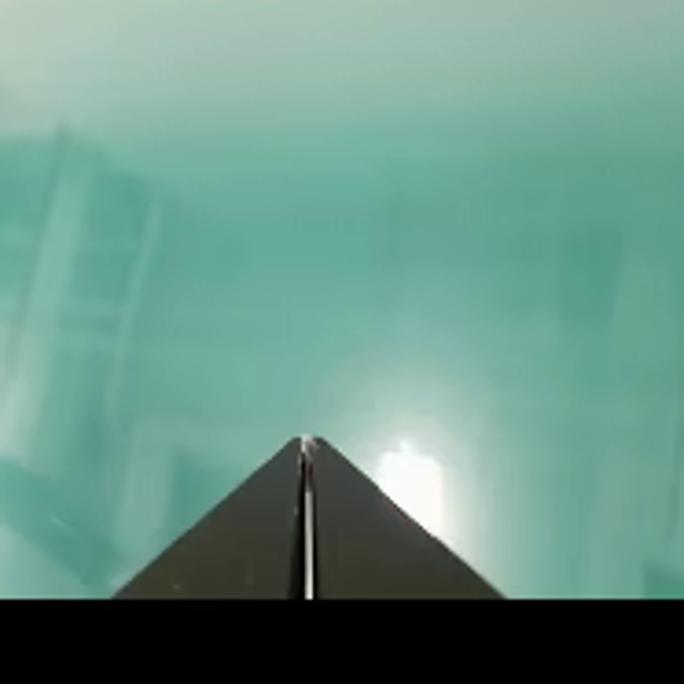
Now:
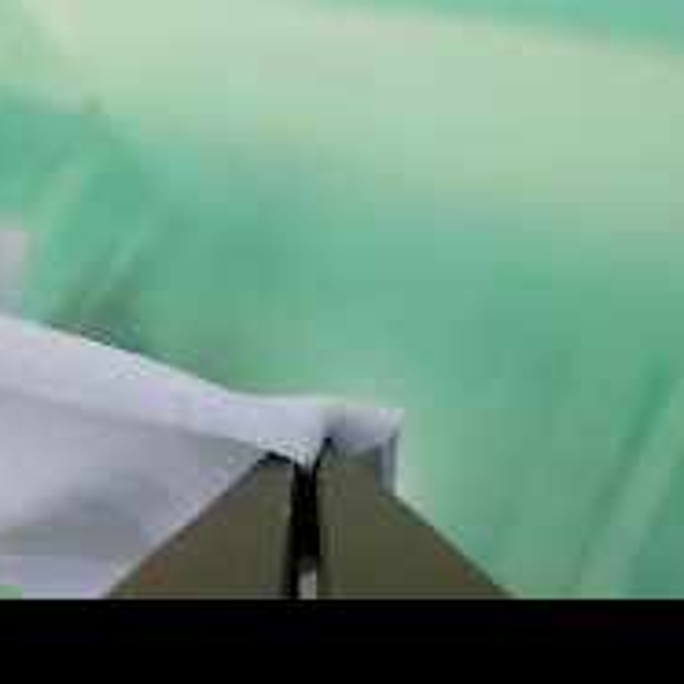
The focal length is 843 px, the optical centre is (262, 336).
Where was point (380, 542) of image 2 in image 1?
on the gripper
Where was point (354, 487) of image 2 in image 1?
on the gripper
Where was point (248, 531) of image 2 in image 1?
on the gripper
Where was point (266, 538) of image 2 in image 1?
on the gripper
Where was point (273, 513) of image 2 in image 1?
on the gripper
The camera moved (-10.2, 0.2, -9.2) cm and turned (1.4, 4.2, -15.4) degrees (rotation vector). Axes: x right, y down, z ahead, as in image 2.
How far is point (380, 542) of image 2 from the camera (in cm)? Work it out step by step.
Match in image 1: it moves with the camera, so can't triangulate
Depth by eye ≈ 12.1 cm
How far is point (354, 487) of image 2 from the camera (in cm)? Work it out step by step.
Match in image 1: it moves with the camera, so can't triangulate
Depth by eye ≈ 14.2 cm
